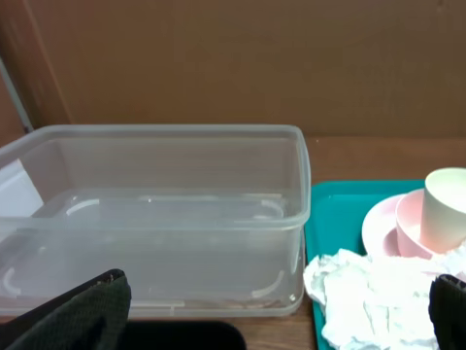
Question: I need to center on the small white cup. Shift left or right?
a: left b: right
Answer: b

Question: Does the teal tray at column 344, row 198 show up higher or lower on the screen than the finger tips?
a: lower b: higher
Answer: b

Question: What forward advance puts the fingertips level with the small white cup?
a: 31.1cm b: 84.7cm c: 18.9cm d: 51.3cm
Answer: c

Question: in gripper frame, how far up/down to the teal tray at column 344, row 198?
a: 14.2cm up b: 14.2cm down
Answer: b

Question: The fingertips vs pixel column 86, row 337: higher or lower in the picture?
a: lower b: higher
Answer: b

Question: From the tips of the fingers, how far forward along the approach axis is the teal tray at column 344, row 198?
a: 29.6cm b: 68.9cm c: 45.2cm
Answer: a

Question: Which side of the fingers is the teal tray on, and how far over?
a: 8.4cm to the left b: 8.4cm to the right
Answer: b

